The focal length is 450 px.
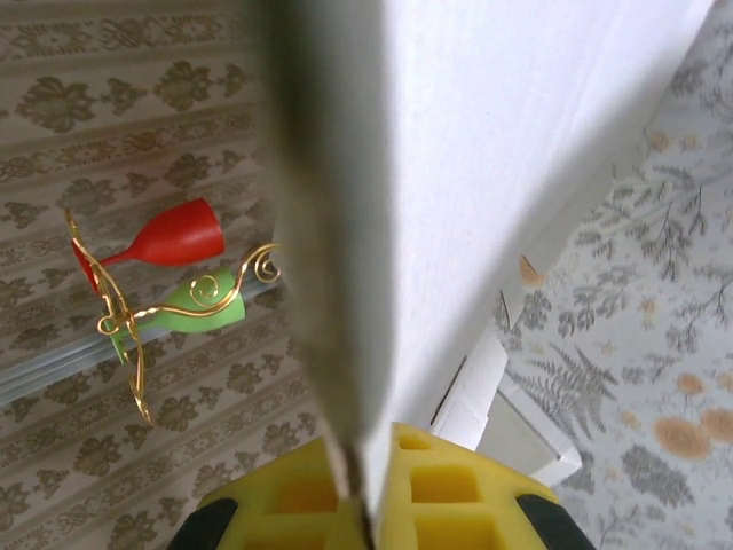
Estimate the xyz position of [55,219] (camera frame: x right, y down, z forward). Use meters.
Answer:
(-0.407, -0.071, 0.572)

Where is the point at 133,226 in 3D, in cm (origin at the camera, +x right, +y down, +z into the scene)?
(-35.4, -7.2, 66.5)

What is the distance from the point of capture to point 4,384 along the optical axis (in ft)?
2.421

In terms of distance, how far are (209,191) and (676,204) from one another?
0.619m

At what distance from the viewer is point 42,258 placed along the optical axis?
60.9cm

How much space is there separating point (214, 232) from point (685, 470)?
0.580 metres

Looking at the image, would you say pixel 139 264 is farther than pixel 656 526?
Yes

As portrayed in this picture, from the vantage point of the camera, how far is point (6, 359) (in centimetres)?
72.4

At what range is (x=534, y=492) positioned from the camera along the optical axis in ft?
0.207

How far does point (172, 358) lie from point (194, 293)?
39.7 centimetres

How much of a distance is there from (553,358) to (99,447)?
0.744m

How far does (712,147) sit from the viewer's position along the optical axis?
0.286 meters

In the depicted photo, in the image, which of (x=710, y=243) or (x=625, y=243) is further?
(x=625, y=243)

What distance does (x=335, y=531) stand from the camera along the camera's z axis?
0.058m

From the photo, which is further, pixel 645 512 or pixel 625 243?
pixel 645 512

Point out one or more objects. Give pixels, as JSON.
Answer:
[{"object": "white sheet", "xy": [515, 149]}]

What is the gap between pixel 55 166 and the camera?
515 millimetres

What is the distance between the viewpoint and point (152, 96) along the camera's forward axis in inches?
20.46
